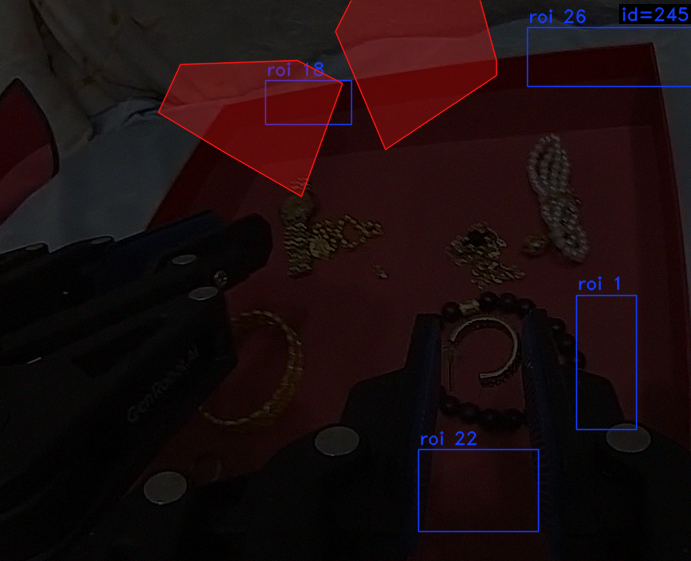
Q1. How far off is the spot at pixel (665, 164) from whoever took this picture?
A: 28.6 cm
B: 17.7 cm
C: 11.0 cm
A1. B

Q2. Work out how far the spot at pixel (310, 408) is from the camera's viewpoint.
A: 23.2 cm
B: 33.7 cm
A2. A

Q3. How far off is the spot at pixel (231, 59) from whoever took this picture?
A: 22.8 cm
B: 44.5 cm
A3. B

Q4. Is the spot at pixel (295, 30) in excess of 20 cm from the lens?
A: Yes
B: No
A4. A

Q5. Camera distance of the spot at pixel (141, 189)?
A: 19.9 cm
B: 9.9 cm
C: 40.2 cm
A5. C

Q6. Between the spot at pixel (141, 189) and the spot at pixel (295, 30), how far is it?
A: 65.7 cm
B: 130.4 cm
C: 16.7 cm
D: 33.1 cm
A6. C

